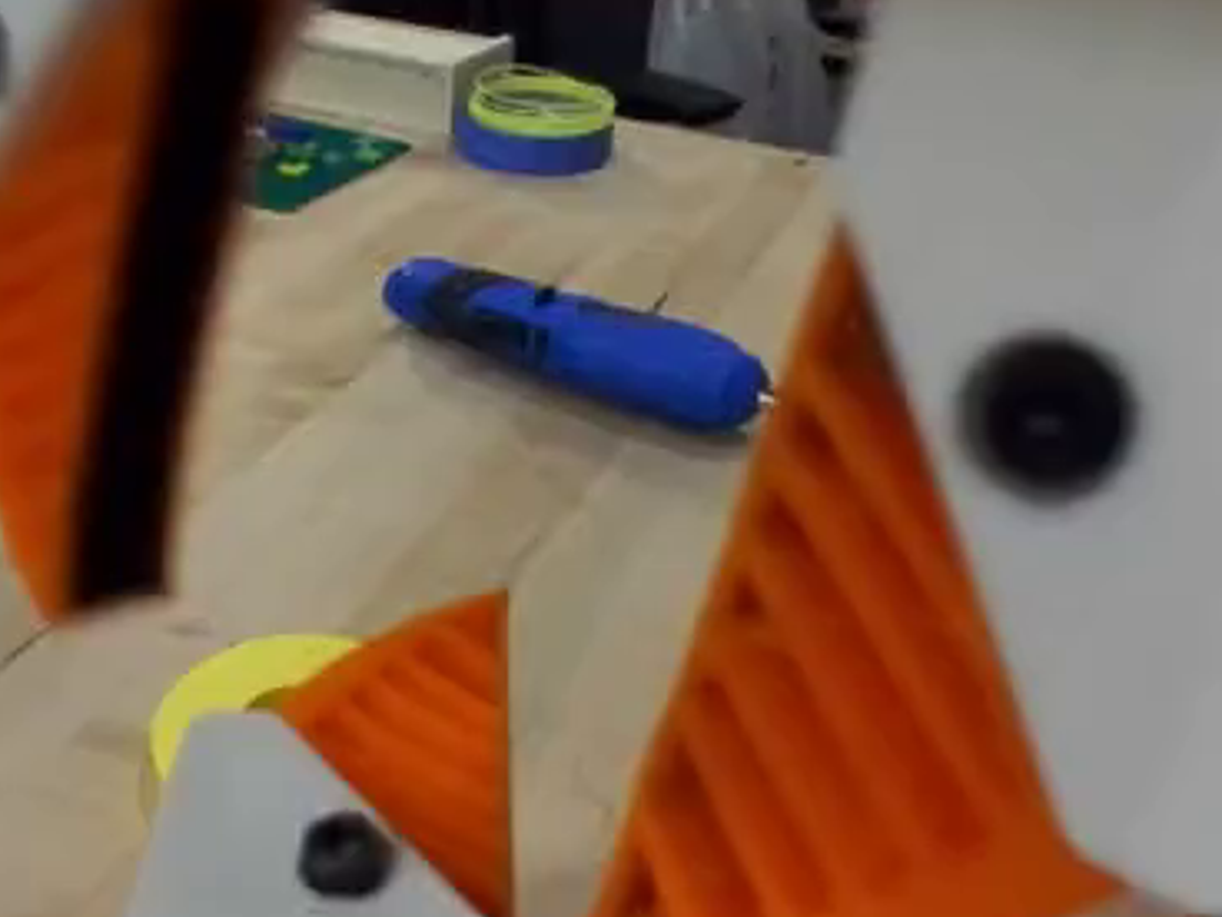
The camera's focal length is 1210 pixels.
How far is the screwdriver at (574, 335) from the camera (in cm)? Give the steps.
True span ~ 4.7 cm
Edge pixels: (558, 391), (587, 295)
Span in the image = sqrt((587 - 558)**2 + (391 - 295)**2) = 100 px
Depth = focal length * true span / span in the image = 1210 * 4.7 / 100 = 56.9 cm
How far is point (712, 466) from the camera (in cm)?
55.0
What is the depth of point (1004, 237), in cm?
8.5
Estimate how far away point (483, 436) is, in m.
0.561
